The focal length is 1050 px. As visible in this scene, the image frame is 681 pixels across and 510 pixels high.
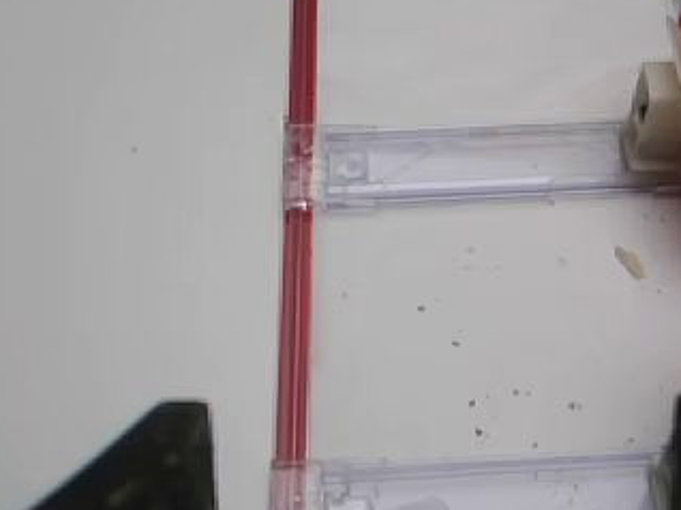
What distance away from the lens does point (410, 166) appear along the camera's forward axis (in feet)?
1.338

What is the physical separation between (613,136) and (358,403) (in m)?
0.151

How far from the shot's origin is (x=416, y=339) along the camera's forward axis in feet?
1.207

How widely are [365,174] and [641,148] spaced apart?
10.6 cm

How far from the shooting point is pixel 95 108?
43.7cm

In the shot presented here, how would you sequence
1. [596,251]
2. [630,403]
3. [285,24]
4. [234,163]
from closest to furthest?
[630,403], [596,251], [234,163], [285,24]

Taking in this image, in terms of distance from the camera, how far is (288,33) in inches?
17.77

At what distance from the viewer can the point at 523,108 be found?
0.419 m

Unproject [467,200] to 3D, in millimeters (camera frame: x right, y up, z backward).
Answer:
(49, 21, -397)

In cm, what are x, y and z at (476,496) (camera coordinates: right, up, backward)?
(4.4, -7.7, -33.6)

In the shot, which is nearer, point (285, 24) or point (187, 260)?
point (187, 260)

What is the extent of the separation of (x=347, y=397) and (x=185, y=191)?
0.357 ft

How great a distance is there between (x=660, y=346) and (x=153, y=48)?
0.798 feet

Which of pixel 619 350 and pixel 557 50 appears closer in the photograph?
pixel 619 350

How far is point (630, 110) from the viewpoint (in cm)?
38.8

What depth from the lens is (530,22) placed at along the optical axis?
0.444 m

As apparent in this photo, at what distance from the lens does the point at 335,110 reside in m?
0.426

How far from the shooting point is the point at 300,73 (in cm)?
43.8

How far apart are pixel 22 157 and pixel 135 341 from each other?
10.0 cm

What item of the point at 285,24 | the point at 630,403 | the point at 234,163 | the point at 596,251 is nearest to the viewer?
the point at 630,403

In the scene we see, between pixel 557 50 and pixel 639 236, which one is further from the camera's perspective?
pixel 557 50

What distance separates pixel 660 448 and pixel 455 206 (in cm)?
11.7

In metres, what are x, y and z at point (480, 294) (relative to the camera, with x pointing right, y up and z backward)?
(0.050, -0.014, -0.375)
